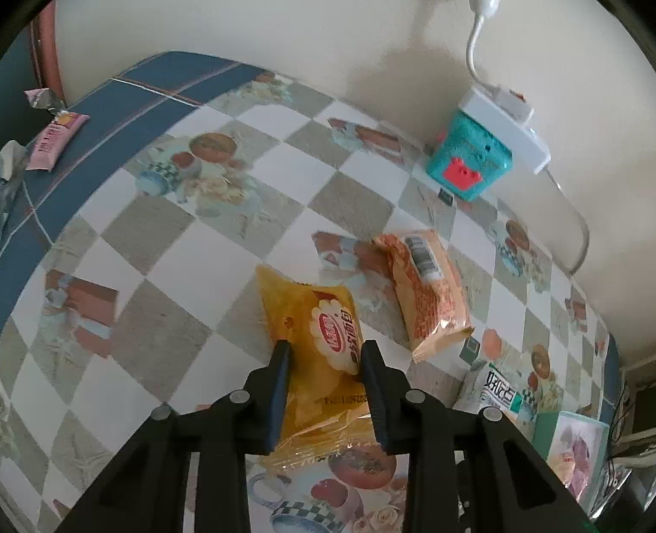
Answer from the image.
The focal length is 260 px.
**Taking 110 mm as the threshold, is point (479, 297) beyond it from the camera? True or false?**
True.

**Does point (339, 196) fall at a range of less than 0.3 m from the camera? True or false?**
True.

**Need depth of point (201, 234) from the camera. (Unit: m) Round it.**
0.18 m.

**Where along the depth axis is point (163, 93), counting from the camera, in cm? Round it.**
It's roughly 24 cm from the lens.

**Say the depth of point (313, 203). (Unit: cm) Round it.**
I'd say 22 cm.

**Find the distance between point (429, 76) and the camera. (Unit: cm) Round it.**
It's roughly 24 cm from the lens.

